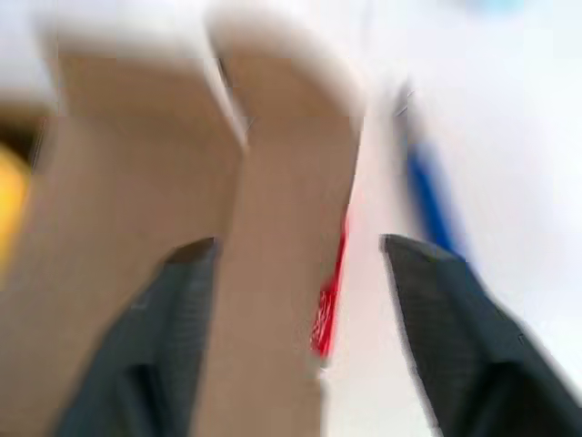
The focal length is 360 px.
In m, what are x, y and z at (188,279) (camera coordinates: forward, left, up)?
(0.074, 0.020, -0.013)

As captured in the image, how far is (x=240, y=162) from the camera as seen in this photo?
0.20 meters

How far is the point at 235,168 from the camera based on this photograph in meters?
0.20

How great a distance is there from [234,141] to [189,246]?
125 millimetres

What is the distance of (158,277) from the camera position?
75 millimetres

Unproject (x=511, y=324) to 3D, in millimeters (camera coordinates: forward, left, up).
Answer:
(63, -41, -20)

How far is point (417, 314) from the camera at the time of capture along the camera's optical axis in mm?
82

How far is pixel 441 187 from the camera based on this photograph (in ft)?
0.65

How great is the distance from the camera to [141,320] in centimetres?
6.4

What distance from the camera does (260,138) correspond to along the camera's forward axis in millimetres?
210

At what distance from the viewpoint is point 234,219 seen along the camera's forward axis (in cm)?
19.1

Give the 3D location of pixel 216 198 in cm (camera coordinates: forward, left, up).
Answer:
(19.7, 3.7, 0.8)

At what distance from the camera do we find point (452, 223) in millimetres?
190
